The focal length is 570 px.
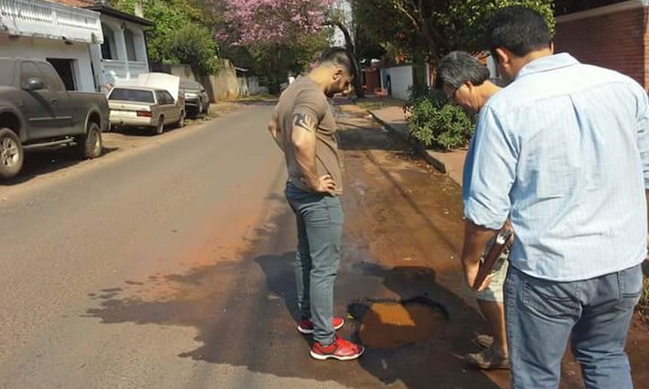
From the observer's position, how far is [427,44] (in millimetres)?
12232

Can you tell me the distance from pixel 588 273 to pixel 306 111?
1.70m

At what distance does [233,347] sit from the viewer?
3710 millimetres

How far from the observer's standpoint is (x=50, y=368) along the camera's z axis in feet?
11.4

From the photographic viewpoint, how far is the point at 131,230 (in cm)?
659

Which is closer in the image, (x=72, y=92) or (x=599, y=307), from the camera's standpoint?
(x=599, y=307)

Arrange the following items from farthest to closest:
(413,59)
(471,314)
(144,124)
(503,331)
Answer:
1. (144,124)
2. (413,59)
3. (471,314)
4. (503,331)

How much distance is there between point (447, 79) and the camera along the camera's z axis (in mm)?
2951

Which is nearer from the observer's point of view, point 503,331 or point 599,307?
point 599,307

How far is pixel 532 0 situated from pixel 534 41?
848 cm

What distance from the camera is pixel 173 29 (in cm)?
3535

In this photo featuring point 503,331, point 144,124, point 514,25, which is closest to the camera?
point 514,25

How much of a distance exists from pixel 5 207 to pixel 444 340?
6.65 meters

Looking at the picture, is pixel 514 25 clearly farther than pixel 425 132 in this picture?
No

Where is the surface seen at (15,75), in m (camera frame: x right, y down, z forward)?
(-5.35, -2.06, 9.91)

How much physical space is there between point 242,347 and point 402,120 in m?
15.1

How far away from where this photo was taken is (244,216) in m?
7.21

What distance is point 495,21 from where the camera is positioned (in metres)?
2.03

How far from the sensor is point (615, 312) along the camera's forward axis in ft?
6.69

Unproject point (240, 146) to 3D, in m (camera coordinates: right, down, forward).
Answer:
(-2.09, -1.19, 14.32)

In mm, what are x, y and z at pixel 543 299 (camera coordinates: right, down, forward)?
(763, 367, 2004)

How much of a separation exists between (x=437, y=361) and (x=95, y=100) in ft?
36.4

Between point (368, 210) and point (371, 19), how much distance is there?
666 centimetres
